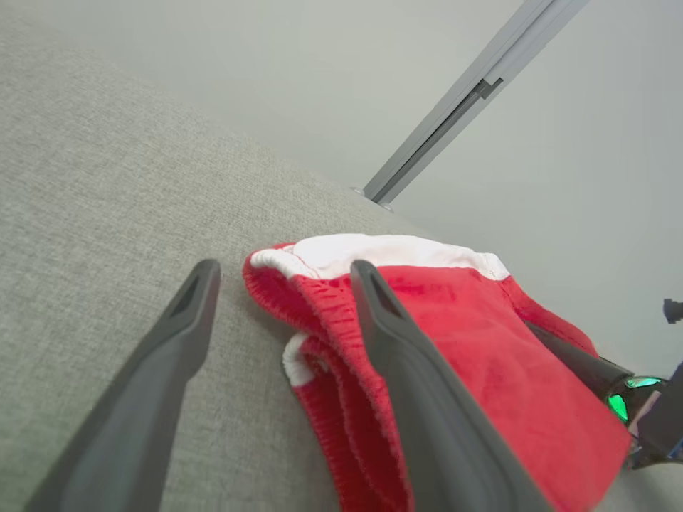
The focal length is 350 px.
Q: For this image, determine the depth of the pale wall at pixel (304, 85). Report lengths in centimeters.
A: 52.2 cm
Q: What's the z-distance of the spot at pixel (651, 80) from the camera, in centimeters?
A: 54.2 cm
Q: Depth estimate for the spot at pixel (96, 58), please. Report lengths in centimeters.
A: 21.3 cm
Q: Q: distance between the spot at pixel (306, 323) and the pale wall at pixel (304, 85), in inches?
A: 18.9 in
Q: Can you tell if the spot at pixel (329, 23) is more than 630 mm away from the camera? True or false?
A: false
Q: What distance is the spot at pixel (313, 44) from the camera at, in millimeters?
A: 485 mm
